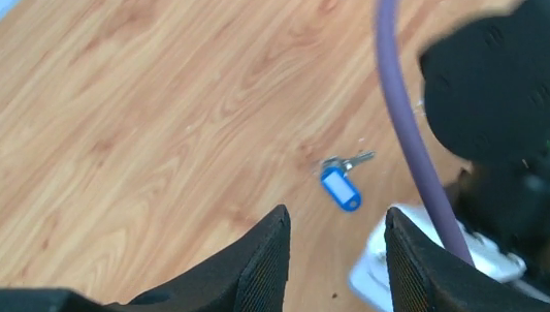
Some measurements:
Is point (86, 71) or is point (163, 208) the farther one from the camera?
Answer: Of point (86, 71) and point (163, 208), the one with the larger depth is point (86, 71).
Give me the depth of point (340, 102). Give it in mm.
Answer: Point (340, 102) appears at a camera distance of 448 mm.
How far is point (86, 71) to point (277, 70) (mm)?
Answer: A string stretched from point (86, 71) to point (277, 70) would measure 228 mm.
300 mm: is point (89, 153) farther than that from the camera? (Y/N)
Answer: Y.
